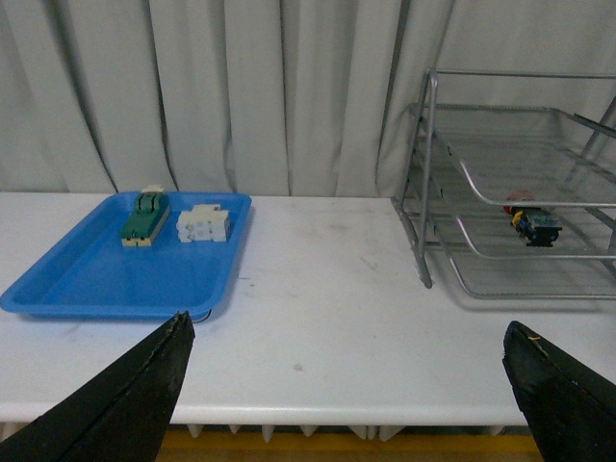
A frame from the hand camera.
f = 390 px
<question>Do I correct left or right to get aligned with the rack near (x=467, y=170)?</question>
<answer>Right.</answer>
<question>how far till the fingertips are even with the rack</question>
<answer>Roughly 31.7 centimetres.</answer>
